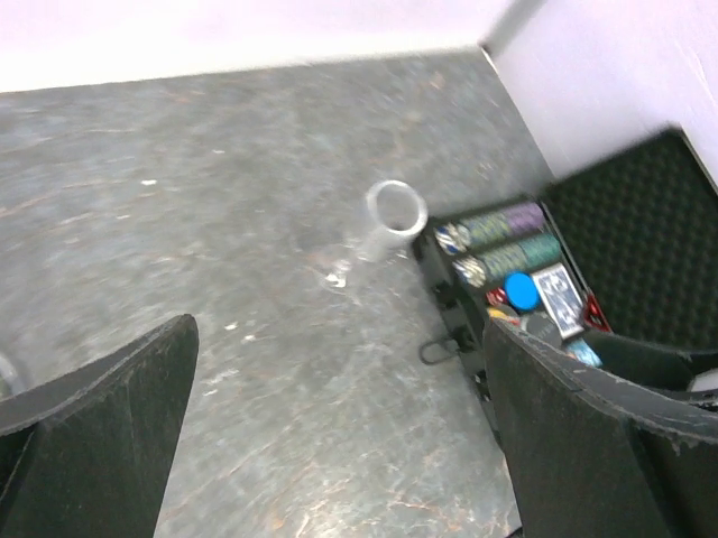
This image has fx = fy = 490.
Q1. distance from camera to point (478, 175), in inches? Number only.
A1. 30.4

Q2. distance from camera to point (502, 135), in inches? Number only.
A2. 32.6

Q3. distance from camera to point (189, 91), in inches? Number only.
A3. 25.2

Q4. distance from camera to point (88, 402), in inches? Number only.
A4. 3.3

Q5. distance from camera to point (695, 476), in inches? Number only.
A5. 2.4

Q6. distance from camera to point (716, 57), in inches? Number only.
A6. 25.0

